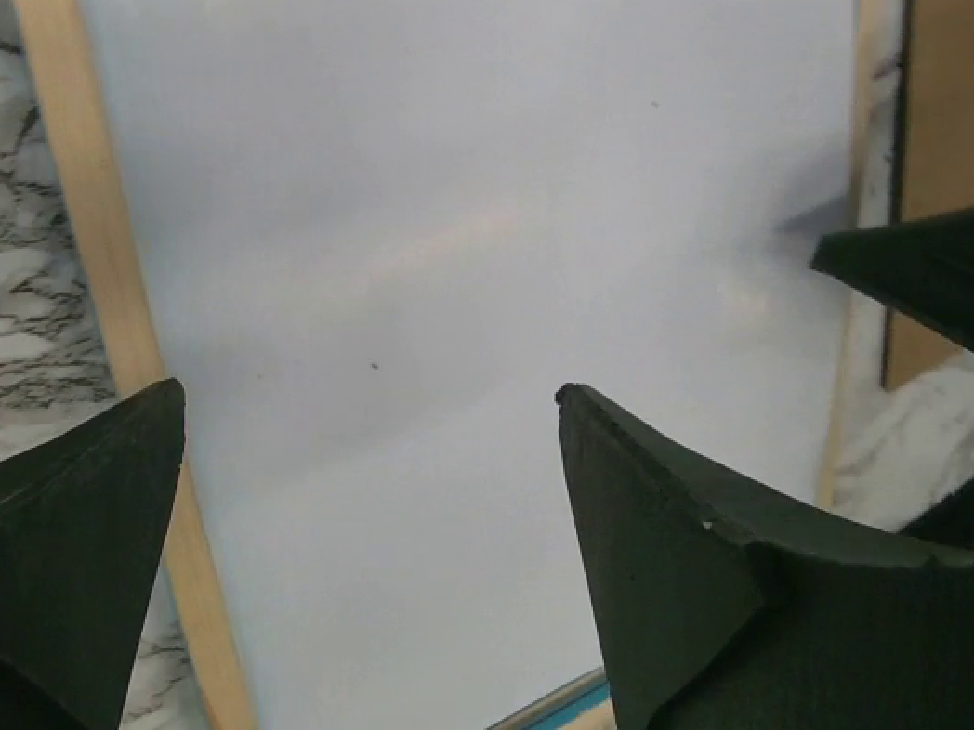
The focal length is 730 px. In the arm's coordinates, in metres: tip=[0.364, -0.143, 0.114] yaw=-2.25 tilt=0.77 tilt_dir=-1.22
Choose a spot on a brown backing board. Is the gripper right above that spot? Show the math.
Brown backing board: at (945, 160)
Spot straight below the gripper: (245, 301)
Offset right in the image ≈ 0.394 m
Offset up in the image ≈ 0.038 m
Image right, in the arm's axes = (cos(yaw), sin(yaw)) = (cos(-2.25), sin(-2.25)) = (-0.628, -0.778)
Image up, in the arm's axes = (-sin(yaw), cos(yaw)) = (0.778, -0.628)
Move = offset right × image right + offset up × image up = 0.394 × (-0.628, -0.778) + 0.038 × (0.778, -0.628) = (-0.218, -0.330) m
Target = tip + move = (0.364, -0.143) + (-0.218, -0.330) = (0.146, -0.473) m
Distance to move = √((-0.218)² + (-0.330)²) = 0.396 m
Lined up (within 0.02 m)? 0.396 ≥ 0.02, so no
